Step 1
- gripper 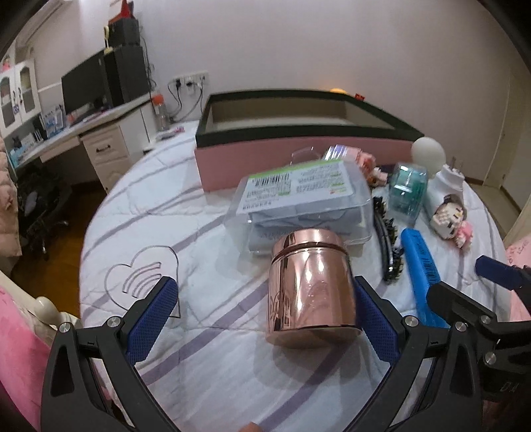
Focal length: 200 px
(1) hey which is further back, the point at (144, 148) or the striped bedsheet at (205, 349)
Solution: point at (144, 148)
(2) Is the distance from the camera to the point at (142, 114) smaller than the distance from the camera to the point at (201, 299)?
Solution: No
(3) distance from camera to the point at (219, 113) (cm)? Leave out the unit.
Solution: 34.4
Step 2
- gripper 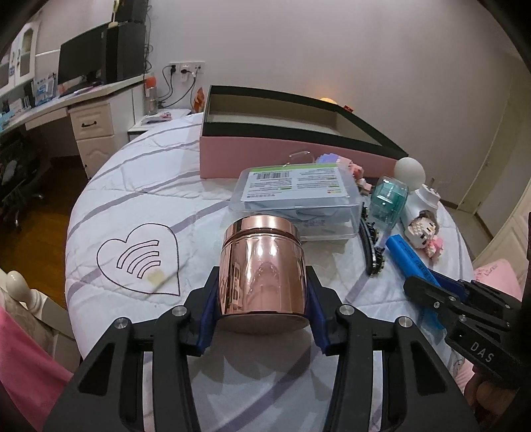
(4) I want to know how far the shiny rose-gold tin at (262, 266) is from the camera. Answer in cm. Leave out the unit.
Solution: 8.7
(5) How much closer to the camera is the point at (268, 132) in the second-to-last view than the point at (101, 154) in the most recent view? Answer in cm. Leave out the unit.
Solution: 66.3
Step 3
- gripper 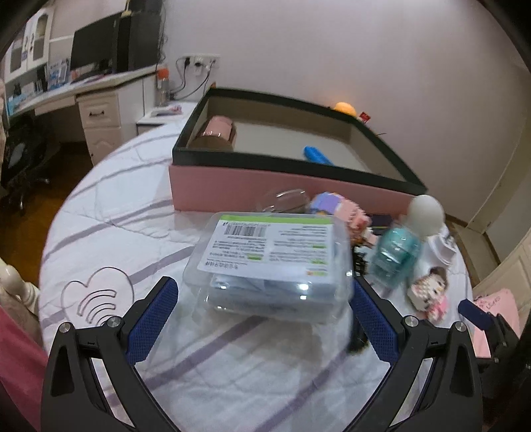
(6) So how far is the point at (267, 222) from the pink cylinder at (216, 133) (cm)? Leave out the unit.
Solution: 11.5
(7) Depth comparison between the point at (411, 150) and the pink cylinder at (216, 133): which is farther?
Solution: point at (411, 150)
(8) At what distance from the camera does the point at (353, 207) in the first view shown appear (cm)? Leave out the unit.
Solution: 10.1
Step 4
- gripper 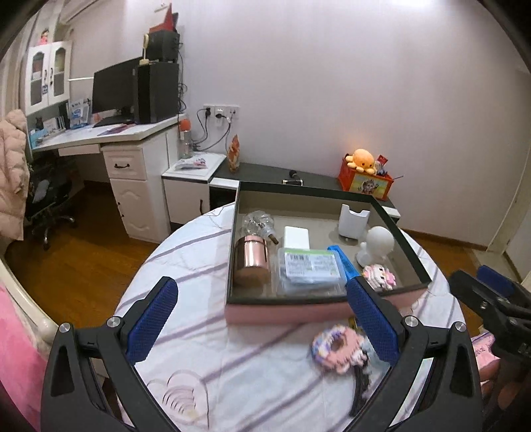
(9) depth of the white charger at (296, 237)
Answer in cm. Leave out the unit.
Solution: 30.5
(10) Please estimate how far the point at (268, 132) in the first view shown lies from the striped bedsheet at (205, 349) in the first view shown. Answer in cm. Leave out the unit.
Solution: 16.9
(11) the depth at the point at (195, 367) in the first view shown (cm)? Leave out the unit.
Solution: 8.3
